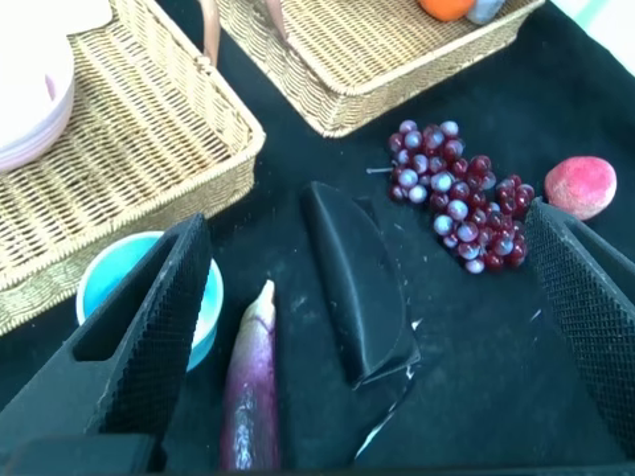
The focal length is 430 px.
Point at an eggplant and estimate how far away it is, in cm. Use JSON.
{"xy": [249, 384], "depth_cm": 29.2}
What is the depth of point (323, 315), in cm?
36.6
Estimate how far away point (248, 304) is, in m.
0.352
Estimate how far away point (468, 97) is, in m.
0.542
